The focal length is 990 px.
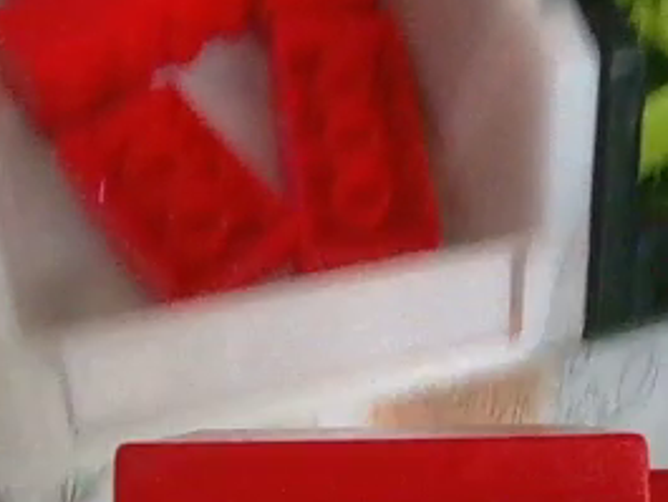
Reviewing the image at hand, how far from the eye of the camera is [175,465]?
0.236 feet

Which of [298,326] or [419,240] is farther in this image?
[419,240]

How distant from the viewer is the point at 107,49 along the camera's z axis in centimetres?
22.5

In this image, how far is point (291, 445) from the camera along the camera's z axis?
7.2 cm

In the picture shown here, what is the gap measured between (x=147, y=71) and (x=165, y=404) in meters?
0.091

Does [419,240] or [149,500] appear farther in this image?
[419,240]

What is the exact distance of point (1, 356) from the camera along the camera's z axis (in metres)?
0.169

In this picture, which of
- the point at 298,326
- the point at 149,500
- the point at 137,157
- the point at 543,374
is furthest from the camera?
the point at 543,374

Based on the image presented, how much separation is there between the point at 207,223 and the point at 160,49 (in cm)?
5.1

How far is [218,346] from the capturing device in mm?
186

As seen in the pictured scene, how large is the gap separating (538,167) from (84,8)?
108mm

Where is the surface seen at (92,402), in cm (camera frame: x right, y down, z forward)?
(-4.3, 2.7, 18.0)

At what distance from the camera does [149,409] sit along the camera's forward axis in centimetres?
18.4

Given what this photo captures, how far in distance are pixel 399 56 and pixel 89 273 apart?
0.091 m

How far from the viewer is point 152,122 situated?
0.732 ft

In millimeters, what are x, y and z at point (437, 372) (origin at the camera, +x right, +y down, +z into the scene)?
(21, 24, 201)

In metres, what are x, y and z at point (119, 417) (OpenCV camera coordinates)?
(-0.039, 0.030, 0.182)

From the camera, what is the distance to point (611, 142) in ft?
0.625

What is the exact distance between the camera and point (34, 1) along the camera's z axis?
0.731 ft

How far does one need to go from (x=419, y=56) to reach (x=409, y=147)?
1.08 inches

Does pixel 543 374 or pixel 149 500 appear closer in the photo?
pixel 149 500

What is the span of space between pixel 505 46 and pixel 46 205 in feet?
0.371

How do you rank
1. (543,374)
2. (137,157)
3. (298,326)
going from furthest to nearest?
(543,374) → (137,157) → (298,326)
